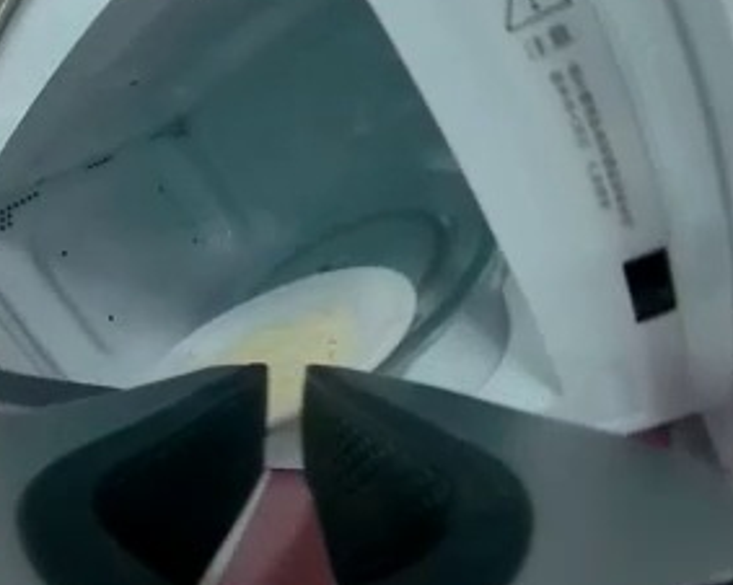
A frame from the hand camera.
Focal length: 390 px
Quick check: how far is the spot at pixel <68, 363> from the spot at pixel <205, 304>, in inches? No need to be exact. 5 in
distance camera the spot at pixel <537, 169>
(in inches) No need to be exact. 3 in
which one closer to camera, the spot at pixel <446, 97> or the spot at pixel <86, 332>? the spot at pixel <446, 97>
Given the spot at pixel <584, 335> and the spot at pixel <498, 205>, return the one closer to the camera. the spot at pixel <498, 205>
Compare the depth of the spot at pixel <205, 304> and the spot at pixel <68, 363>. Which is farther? the spot at pixel <205, 304>
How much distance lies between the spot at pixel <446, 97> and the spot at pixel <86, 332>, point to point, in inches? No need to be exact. 11 in
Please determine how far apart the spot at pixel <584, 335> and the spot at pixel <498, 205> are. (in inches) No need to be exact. 2 in
